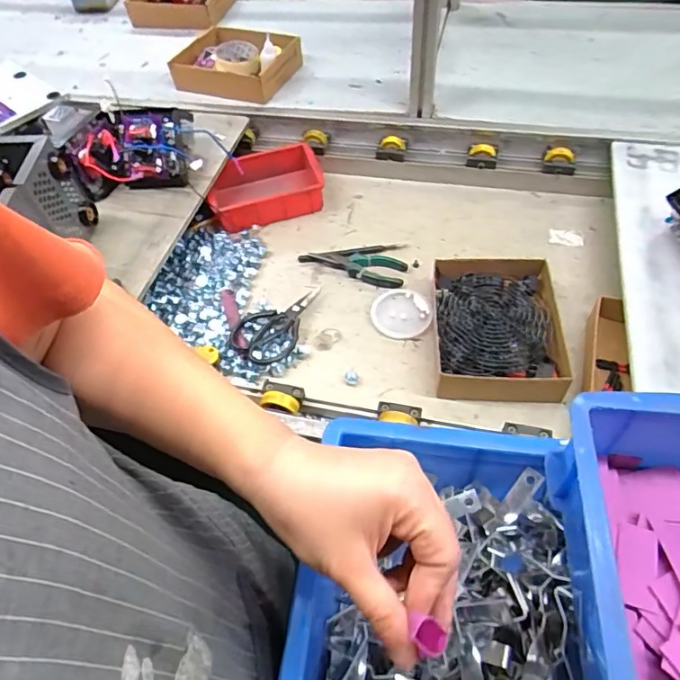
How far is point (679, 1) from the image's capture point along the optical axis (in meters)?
1.130

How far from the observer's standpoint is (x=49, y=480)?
0.623 feet

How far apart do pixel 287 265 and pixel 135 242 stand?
9.41 inches

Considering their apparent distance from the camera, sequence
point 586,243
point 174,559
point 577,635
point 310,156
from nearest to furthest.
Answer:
point 174,559 < point 577,635 < point 586,243 < point 310,156

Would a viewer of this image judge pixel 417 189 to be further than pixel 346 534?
Yes

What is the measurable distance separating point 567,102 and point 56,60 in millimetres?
1145

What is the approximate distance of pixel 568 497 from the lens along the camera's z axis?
0.359m

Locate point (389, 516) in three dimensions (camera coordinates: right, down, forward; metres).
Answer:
(0.024, 0.083, 0.242)

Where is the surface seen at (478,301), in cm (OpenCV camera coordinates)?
(19.4, -5.4, 72.0)

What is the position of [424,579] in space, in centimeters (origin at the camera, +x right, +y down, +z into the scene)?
(4.0, 11.3, 24.2)

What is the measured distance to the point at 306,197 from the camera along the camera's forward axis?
0.883 m

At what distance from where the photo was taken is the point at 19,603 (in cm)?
16.6

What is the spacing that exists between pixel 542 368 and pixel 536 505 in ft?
0.916

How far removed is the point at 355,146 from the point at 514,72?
354 mm

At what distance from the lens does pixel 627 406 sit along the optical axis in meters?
0.325

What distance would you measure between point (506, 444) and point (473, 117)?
0.704m

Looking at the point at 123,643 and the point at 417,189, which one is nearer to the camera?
the point at 123,643

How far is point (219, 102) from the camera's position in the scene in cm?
101.8

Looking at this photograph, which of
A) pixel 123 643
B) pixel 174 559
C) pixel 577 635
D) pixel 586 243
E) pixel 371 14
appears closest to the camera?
pixel 123 643

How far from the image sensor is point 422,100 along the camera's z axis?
913 millimetres

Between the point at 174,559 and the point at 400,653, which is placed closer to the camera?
the point at 400,653

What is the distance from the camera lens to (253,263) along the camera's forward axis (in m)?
0.841

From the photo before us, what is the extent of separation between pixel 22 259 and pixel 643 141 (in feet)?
3.063
